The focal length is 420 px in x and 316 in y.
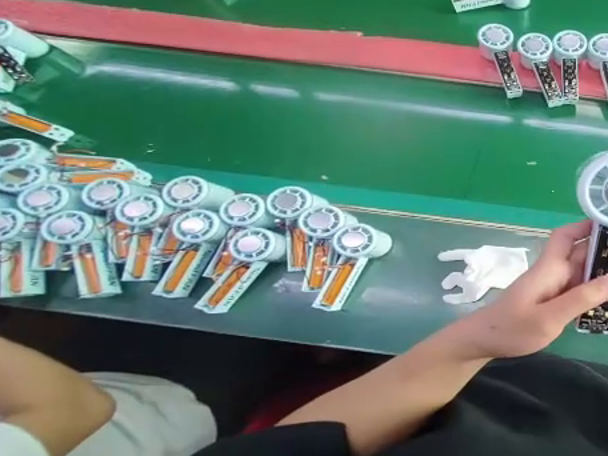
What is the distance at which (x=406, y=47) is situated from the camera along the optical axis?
78.7 centimetres

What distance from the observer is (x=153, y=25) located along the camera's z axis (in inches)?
40.24

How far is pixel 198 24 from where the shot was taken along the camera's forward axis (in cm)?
97.8

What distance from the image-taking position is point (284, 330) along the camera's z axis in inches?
27.91

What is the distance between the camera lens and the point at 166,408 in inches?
35.65

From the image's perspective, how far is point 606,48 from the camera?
554 mm

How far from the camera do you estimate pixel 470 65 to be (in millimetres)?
697
